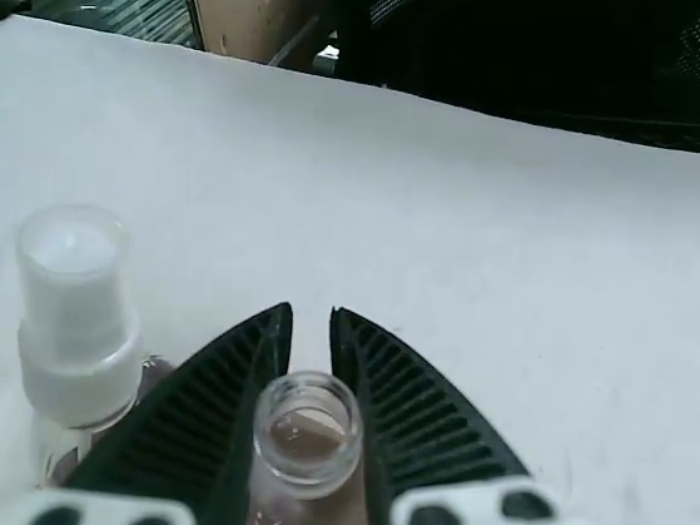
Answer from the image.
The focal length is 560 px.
Input: How far from the camera would you say the uncapped bottle @ (x=309, y=439) is?
Output: 0.113 m.
Input: How far is point (x=221, y=361) from me, looking through this camera?
Output: 0.112 m.
Input: From this vantage point, how far off is point (x=226, y=29)?
Output: 1.042 m.
Input: Which one is farther, camera-wise: point (x=363, y=89) or point (x=226, y=40)?
Output: Point (x=226, y=40).
